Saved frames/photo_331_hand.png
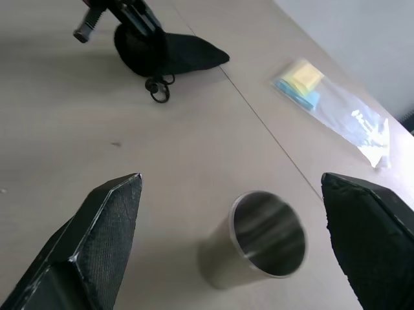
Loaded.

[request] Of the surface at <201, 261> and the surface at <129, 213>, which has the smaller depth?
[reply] surface at <129, 213>
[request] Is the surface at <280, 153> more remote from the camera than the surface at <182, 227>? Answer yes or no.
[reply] yes
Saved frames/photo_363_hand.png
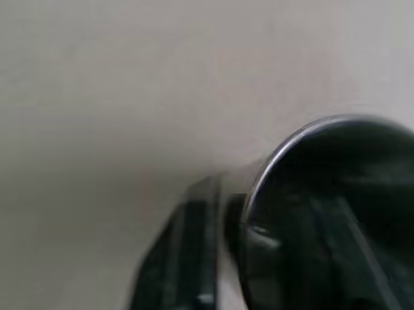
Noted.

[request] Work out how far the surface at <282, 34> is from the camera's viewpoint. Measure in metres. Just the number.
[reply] 0.170
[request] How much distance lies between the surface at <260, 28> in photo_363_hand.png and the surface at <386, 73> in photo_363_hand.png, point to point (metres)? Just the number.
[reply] 0.078
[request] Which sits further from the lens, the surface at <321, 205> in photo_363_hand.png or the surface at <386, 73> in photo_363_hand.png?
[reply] surface at <386, 73> in photo_363_hand.png
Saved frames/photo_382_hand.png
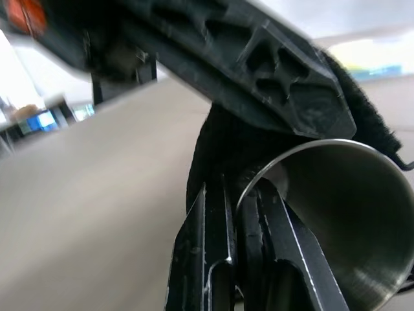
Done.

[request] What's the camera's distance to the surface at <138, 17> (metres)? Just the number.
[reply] 0.065
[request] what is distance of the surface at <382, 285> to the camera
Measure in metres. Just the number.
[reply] 0.082
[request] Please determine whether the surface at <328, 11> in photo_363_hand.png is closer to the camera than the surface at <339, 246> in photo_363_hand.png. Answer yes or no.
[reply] no
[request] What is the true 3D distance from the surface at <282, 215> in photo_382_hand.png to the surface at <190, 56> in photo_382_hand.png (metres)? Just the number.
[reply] 0.048
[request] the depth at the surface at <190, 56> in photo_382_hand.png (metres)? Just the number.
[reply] 0.066
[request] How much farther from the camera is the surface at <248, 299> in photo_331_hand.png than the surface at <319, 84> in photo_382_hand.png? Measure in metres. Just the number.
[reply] 0.145
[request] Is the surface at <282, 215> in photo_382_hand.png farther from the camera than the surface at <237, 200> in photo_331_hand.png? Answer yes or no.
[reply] no
